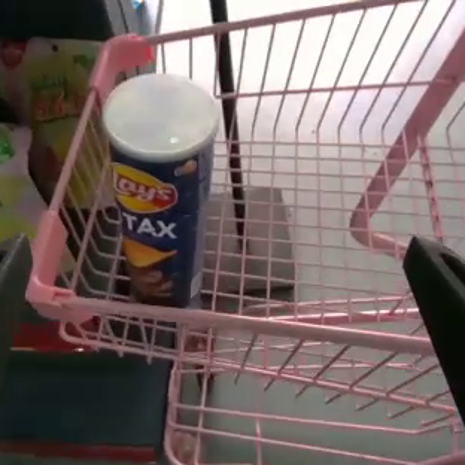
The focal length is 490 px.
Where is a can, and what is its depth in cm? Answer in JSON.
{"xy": [161, 114], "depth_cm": 29.0}
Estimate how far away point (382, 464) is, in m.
0.890
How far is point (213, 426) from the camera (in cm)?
94.3
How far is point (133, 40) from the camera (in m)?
0.483
